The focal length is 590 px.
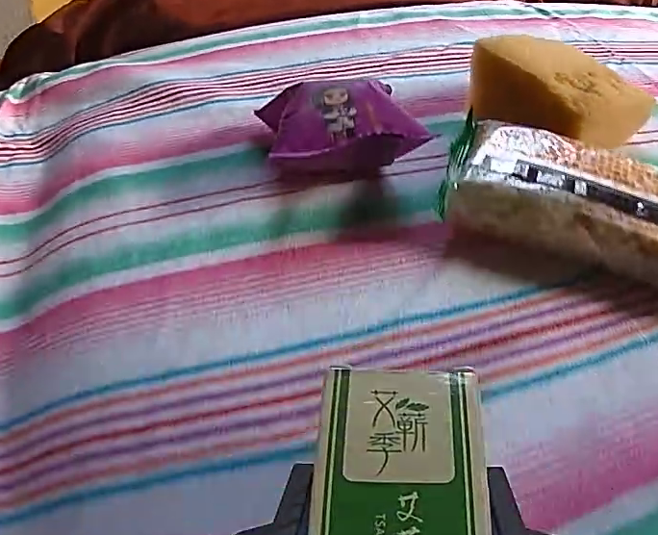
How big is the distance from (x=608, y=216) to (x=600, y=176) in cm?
1.9

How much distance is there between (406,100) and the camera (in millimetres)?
258

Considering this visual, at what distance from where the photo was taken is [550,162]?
0.179 metres

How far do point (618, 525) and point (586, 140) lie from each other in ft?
0.469

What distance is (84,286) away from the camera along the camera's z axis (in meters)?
0.179

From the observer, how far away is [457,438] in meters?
0.099

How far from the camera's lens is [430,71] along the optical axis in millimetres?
282

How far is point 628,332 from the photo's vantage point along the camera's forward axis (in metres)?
0.155

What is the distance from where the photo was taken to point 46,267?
0.629 feet

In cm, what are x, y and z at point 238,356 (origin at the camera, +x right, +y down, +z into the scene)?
(-2.4, 2.3, 15.5)

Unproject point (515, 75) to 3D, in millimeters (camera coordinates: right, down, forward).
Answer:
(70, -76, 212)

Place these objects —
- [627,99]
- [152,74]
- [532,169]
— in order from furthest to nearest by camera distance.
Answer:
1. [152,74]
2. [627,99]
3. [532,169]

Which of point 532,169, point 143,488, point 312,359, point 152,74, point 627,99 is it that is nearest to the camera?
point 143,488

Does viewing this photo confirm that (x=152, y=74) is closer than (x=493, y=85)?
No

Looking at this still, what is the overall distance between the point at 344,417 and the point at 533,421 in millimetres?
58

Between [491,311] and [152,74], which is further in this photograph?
[152,74]

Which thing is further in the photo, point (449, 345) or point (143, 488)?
point (449, 345)

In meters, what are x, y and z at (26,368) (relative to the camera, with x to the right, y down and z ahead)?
(-0.092, 0.028, 0.160)

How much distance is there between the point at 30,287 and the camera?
18.9 cm

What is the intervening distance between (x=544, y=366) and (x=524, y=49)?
0.140 m

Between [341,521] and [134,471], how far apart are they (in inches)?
2.58

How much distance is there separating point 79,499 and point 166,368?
0.043m

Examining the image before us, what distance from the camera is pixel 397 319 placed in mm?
162
